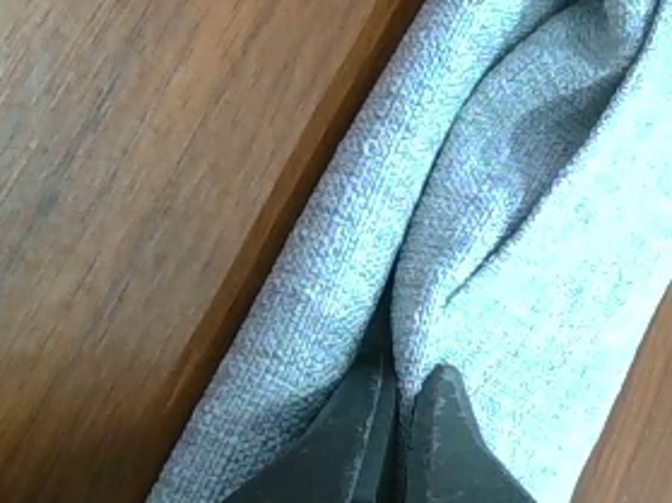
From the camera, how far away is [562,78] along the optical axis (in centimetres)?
14.8

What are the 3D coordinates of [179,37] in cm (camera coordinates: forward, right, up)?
(11.9, -1.9, 2.7)

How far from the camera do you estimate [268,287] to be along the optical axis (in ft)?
0.434

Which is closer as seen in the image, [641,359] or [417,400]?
[417,400]

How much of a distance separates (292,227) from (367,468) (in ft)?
0.157

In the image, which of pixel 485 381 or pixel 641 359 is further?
pixel 641 359

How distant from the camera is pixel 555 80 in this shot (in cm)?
14.8

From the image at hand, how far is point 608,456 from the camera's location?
0.756 feet

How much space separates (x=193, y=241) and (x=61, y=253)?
19 millimetres

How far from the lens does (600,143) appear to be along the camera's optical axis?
0.146 meters

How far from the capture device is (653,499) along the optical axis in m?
0.258

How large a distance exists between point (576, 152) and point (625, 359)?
50 millimetres

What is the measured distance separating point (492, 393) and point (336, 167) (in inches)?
1.83

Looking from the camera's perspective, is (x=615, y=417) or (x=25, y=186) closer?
(x=25, y=186)

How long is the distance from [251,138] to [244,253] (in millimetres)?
16

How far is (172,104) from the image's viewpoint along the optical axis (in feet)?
0.393

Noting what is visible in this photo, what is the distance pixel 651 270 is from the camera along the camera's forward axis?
17.3 cm

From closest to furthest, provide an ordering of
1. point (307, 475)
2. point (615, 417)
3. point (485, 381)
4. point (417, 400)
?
point (307, 475), point (417, 400), point (485, 381), point (615, 417)

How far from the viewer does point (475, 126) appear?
0.144m

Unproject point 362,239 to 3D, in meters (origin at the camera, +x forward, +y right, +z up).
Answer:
(0.133, 0.004, 0.002)

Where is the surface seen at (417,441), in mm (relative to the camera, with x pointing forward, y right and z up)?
(107, 9, -22)

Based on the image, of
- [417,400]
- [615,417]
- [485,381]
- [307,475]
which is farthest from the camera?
[615,417]
